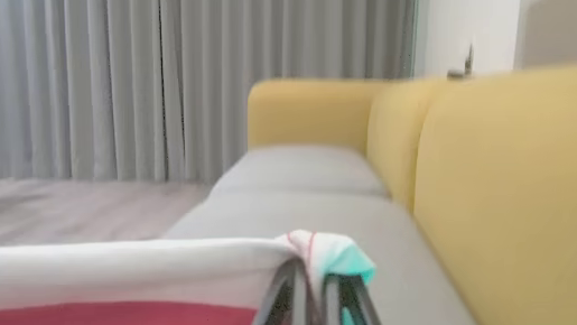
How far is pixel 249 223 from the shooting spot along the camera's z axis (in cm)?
108.8

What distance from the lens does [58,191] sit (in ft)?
10.662

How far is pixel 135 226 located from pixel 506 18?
66.96 inches

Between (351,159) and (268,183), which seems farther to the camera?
(351,159)

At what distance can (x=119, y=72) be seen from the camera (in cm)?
362.3

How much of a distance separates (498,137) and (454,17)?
176.1 cm

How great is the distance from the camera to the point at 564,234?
1.902ft

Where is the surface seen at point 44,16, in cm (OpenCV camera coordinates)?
(-151.0, -89.6, 360.3)

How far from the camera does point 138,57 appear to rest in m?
3.610

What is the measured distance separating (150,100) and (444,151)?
2.755 m

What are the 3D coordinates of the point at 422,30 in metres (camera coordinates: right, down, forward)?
(0.752, -0.728, 3.161)

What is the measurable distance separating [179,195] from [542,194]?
2760 millimetres

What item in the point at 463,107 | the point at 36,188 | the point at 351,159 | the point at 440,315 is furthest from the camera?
the point at 36,188

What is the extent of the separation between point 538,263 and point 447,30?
83.26 inches

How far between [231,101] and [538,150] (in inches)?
119.32

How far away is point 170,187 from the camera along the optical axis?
345.8cm

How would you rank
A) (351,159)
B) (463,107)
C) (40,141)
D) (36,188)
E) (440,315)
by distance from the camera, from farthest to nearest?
(40,141) > (36,188) > (351,159) > (463,107) > (440,315)

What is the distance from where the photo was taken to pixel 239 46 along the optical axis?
3.580 meters

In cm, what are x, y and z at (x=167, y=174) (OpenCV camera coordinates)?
(-79.1, 8.3, 367.4)

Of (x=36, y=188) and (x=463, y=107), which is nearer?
(x=463, y=107)

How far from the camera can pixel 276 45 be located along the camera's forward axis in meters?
3.570

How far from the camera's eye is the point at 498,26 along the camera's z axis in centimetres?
182.9

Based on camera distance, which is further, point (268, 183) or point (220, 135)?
point (220, 135)
